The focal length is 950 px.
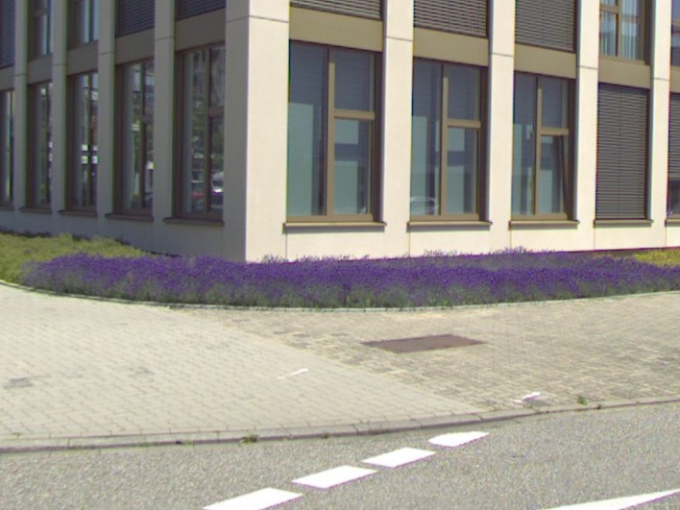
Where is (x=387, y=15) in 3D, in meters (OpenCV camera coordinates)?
(0.87, -4.14, 16.96)

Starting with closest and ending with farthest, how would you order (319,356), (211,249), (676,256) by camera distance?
1. (319,356)
2. (211,249)
3. (676,256)

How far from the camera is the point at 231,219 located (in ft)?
52.0

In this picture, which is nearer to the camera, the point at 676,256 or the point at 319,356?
the point at 319,356

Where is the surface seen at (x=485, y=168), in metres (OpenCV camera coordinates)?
(2.91, -1.65, 18.83)

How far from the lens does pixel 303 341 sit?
9894 mm

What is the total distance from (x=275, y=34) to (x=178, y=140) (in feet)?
10.6

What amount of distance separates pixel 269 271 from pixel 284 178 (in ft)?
12.0

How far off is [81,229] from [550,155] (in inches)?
408

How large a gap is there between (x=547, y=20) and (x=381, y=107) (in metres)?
4.95

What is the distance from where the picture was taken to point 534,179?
19.8 meters

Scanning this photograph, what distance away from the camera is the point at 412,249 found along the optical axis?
692 inches

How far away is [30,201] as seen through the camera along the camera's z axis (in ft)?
79.9

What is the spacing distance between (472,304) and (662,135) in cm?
1129

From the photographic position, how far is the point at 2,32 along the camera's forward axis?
25.8 m

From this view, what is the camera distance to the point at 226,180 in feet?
52.4

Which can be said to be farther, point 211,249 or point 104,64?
point 104,64

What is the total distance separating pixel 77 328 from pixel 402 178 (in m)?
8.17

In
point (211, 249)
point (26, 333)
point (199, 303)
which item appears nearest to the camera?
point (26, 333)

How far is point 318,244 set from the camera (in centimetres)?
1634

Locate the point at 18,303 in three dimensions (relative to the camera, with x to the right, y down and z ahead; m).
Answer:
(-3.98, 0.57, 12.18)

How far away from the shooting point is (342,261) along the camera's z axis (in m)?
15.7

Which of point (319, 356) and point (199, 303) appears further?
point (199, 303)
